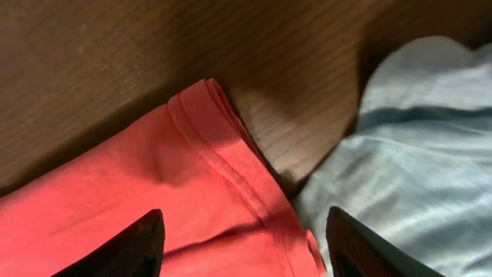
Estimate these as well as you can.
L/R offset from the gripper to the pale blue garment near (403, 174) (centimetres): right by 8.2
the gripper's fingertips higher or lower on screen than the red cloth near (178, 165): lower
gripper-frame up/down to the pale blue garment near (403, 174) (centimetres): up by 0.1
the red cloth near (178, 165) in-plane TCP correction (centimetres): left by 3.3 / up by 0.5
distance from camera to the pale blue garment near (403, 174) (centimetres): 12.7
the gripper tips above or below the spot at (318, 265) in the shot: above
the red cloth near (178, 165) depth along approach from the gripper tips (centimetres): 3.7
